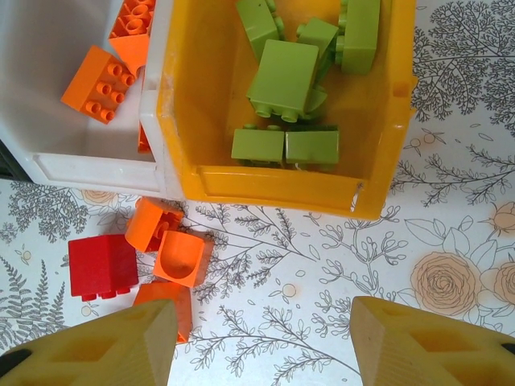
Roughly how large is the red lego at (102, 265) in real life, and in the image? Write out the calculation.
Physical span ≈ 4.2 cm
Opposite edges: (100, 236), (105, 298)
Apparent span = √((105 - 100)² + (298 - 236)²) = 62 px
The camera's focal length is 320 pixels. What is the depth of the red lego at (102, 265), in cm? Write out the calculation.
Distance = focal length · physical span / apparent span = 320 · 4.2 / 62 = 21.7 cm
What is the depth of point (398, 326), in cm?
7.1
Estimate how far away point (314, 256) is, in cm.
21.2
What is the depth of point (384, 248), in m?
0.203
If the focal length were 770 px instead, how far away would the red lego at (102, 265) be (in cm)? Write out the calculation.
Distance = focal length · physical span / apparent span = 770 · 4.2 / 62 = 52.2 cm
